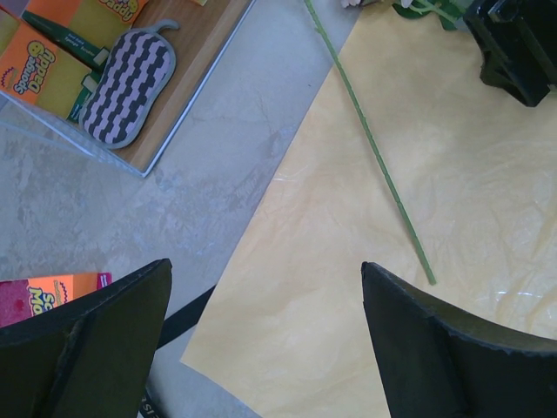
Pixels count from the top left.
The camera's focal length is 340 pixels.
Query: Looking at this photo, is the surface at (492, 308) or the surface at (470, 387) farther from where the picture was taken?
a. the surface at (470, 387)
b. the surface at (492, 308)
Result: b
Query: What's the depth of the surface at (400, 257) in this frame?
a. 34.9 cm
b. 123.2 cm
c. 231.6 cm
d. 65.6 cm
Result: a
Query: In this image, which is closer: the surface at (402, 318) or the surface at (225, 189)?
a. the surface at (402, 318)
b. the surface at (225, 189)
Result: a
Query: What's the camera depth reading for the surface at (313, 138)?
a. 24.2 cm
b. 9.7 cm
c. 15.3 cm
d. 38.2 cm
Result: d
Query: Give me the direct distance from the surface at (492, 308) to the surface at (402, 318).
a. 68.8 cm
b. 28.9 cm
c. 106.3 cm
d. 44.6 cm
Result: b
Query: Quick check: how far is the surface at (102, 384) from the surface at (470, 387)?
a. 8.9 cm
b. 38.7 cm
c. 80.4 cm
d. 18.6 cm
Result: a
Query: i need the depth for the surface at (102, 384)
a. 13.9 cm
b. 3.8 cm
c. 9.0 cm
d. 5.8 cm
Result: c
